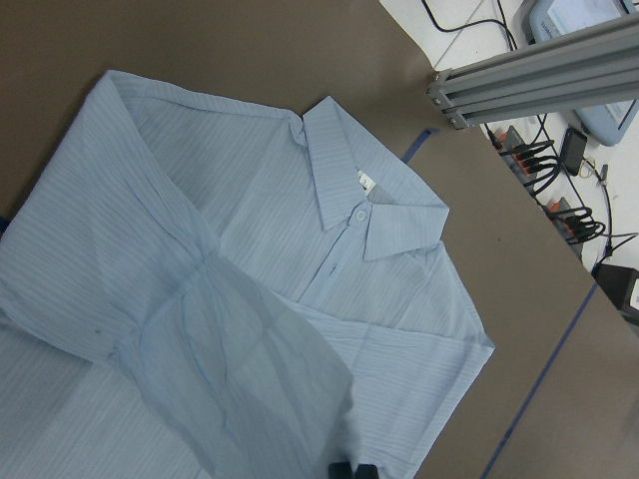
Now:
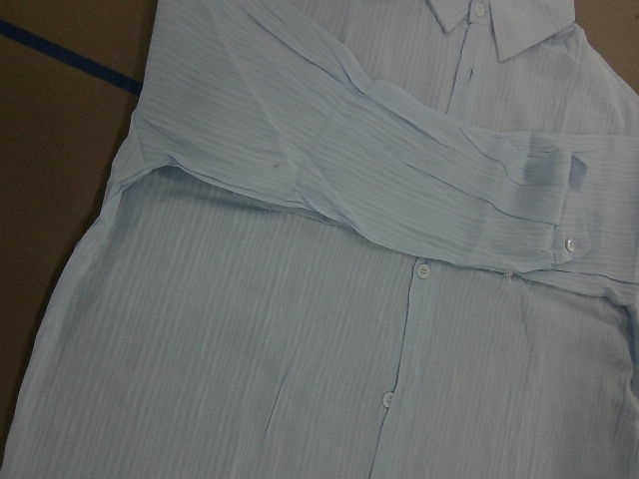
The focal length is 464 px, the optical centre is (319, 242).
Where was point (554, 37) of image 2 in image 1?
[418, 250]
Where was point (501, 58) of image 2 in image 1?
[366, 259]
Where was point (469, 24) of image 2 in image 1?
[347, 226]
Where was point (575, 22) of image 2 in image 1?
[441, 240]
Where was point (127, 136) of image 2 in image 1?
out of view
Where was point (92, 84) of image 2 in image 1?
out of view
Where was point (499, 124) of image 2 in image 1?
[344, 314]
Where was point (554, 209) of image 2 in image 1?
[366, 390]
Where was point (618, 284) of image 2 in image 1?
[396, 461]
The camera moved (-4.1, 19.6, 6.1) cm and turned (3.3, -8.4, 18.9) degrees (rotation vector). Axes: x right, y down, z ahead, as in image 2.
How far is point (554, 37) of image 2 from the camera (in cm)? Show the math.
Same point in image 1: (418, 250)
Lens distortion: small
With the camera's turn undone = (418, 250) rotated by (-3.3, 8.4, -18.9) degrees = (492, 232)
Parallax in y = 232 - 37 = 195 px
Pixels from centre = 232 - 242 = -10 px
Depth = (focal length · move down - pixels from centre · move ahead) / parallax = (464 · 19.6 - (-10) · 6.1) / 195 = (9094.4 - (-61)) / 195 = 9155.4 / 195 = 47.0 cm
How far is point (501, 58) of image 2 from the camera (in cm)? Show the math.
Same point in image 1: (366, 259)
Lens distortion: small
With the camera's turn undone = (366, 259) rotated by (-3.3, 8.4, -18.9) degrees = (443, 258)
Parallax in y = 258 - 58 = 200 px
Pixels from centre = 258 - 242 = 16 px
Depth = (focal length · move down - pixels from centre · move ahead) / parallax = (464 · 19.6 - 16 · 6.1) / 200 = (9094.4 - 97.6) / 200 = 8996.8 / 200 = 45.0 cm
